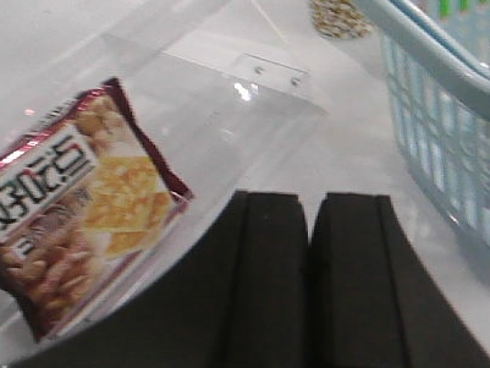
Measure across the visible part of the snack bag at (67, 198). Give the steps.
Real size ≈ 12.0 cm
Edges: (18, 140), (126, 269)
Apparent size = √((126 - 18)² + (269 - 140)²) = 168 px
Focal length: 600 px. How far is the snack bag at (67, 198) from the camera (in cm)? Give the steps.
Distance = focal length × real size / apparent size = 600 × 12.0 / 168 = 42.9 cm
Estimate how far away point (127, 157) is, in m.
0.436
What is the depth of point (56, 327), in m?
0.400
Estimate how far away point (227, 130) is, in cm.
57.6
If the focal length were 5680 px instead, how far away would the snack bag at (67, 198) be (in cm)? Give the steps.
Distance = focal length × real size / apparent size = 5680 × 12.0 / 168 = 405.7 cm
